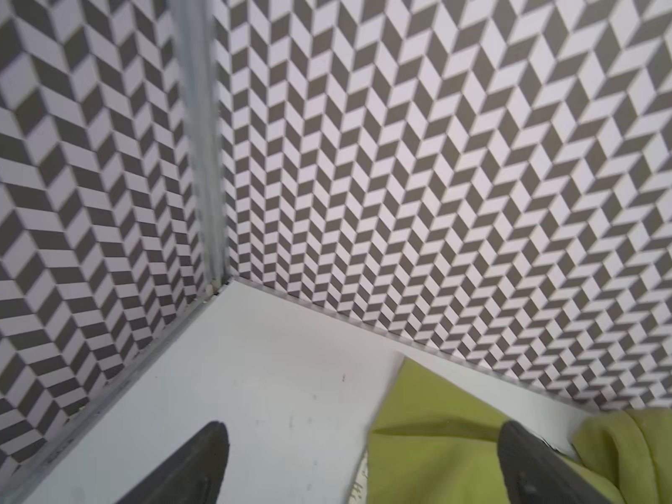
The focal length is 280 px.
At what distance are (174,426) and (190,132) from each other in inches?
13.61

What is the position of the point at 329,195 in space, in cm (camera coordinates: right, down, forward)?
(-0.6, -7.8, 44.1)

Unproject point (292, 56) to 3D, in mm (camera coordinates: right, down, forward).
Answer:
(-51, -223, 367)

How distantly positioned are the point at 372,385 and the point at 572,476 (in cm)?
38.7

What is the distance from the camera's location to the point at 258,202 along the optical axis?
484 millimetres

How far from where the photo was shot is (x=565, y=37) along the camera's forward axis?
11.09 inches

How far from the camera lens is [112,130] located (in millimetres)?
309

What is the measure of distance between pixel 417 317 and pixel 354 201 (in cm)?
22.8

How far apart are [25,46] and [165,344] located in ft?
1.062

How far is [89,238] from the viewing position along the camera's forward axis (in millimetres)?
314

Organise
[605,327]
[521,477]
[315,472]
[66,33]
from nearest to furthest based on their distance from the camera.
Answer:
1. [521,477]
2. [66,33]
3. [315,472]
4. [605,327]

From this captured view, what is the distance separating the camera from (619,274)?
360 millimetres

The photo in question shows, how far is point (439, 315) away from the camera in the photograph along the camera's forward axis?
48.4 cm

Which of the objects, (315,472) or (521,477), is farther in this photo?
(315,472)

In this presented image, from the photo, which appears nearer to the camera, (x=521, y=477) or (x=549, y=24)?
(x=521, y=477)

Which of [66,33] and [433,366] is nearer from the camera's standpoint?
[66,33]

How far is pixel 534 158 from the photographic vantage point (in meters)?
0.334

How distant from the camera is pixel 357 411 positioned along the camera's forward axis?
0.379m

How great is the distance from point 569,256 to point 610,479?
28.7 cm

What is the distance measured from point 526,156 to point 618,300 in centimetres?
24.8

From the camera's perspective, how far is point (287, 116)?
1.324 feet

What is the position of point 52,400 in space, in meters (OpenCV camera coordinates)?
(-0.312, 0.154, 0.323)

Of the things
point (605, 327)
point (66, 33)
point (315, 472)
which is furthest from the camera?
point (605, 327)
